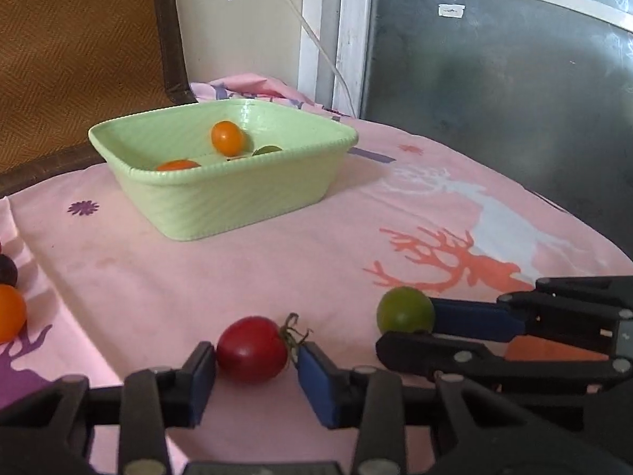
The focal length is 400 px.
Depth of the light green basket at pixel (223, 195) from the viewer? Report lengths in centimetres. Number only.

23.0

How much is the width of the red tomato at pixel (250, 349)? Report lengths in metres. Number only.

0.026

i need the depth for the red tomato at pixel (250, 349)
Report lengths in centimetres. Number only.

14.2

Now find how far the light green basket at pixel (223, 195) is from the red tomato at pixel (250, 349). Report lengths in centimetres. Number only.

11.4

